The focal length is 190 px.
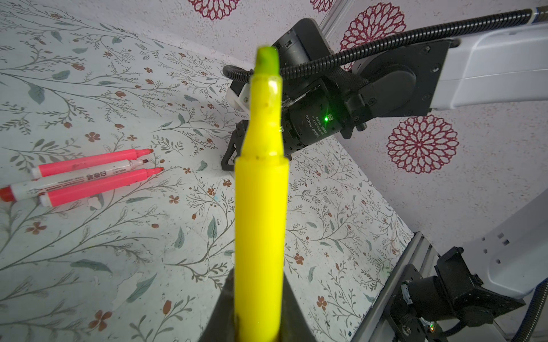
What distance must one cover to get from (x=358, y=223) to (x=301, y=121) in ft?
1.164

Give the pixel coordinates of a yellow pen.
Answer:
(260, 207)

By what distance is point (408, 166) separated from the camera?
61.8 cm

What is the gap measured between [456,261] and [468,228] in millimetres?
340

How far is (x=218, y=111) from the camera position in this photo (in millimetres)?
451

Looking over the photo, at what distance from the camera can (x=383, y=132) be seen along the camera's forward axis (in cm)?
65.8

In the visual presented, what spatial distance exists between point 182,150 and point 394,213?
0.641 m

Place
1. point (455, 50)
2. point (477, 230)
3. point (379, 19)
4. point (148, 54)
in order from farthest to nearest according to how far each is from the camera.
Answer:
point (379, 19) > point (477, 230) > point (148, 54) > point (455, 50)

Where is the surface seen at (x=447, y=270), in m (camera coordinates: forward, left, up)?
(0.327, -0.324, -0.161)

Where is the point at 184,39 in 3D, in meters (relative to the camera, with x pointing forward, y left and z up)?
(0.569, 0.216, 0.359)

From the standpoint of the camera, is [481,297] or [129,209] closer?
[129,209]

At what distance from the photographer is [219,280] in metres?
0.238

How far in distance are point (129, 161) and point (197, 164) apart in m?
0.097

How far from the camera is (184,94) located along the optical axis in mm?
423

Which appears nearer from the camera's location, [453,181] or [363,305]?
[363,305]

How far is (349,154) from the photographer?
74.8 cm

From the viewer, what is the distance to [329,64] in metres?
0.166

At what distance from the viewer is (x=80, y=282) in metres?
0.177
